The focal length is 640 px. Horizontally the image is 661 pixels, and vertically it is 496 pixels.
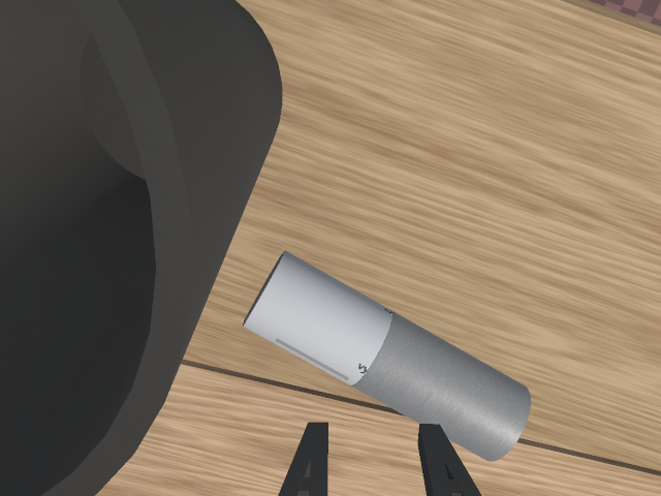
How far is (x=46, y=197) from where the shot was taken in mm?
129

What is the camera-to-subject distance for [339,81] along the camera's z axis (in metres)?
0.15

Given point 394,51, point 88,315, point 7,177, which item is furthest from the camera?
point 394,51

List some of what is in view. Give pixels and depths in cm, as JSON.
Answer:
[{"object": "cup", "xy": [101, 215], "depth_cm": 13.4}, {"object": "battery", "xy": [389, 358], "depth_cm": 14.7}]

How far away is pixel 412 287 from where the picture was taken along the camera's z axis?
16.2 centimetres

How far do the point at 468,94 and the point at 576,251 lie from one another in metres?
0.05

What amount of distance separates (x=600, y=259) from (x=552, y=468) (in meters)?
0.06

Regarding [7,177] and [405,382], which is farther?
[405,382]

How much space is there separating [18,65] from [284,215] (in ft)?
0.22

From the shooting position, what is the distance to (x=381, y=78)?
146 mm

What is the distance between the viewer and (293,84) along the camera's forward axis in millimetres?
148

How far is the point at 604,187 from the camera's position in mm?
149

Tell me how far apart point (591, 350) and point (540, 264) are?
2.8 cm

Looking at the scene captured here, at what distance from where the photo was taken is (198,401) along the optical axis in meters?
0.18

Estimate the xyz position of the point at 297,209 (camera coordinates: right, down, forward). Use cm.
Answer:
(-0.8, -1.0, 15.8)

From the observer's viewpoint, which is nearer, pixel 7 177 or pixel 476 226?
pixel 7 177

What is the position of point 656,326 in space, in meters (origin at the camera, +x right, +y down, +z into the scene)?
(0.081, 0.020, 0.159)

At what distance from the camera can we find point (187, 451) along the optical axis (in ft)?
0.60
